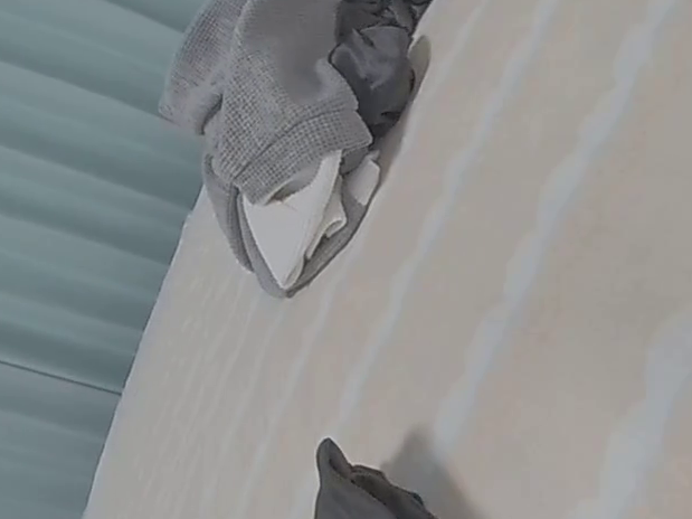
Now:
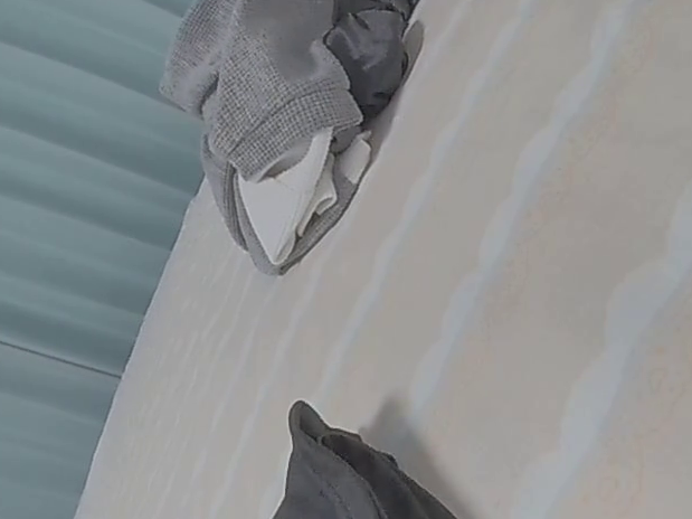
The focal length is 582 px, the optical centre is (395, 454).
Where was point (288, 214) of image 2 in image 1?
[297, 237]
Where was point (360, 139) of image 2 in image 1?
[369, 159]
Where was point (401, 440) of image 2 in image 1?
[428, 476]
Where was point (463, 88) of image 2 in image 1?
[477, 110]
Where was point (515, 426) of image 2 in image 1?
[552, 471]
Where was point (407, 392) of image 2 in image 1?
[432, 426]
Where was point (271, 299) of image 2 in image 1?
[279, 321]
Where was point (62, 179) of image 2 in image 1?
[58, 195]
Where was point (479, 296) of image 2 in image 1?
[506, 332]
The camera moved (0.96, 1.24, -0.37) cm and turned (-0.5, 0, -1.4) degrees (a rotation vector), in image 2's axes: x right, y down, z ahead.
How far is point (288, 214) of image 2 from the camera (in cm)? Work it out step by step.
Match in image 1: (297, 237)
Lens distortion: too large to triangulate
Estimated depth: about 32.8 cm
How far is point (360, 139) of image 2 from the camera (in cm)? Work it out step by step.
Match in image 1: (369, 159)
Lens distortion: too large to triangulate
Estimated depth: about 31.0 cm
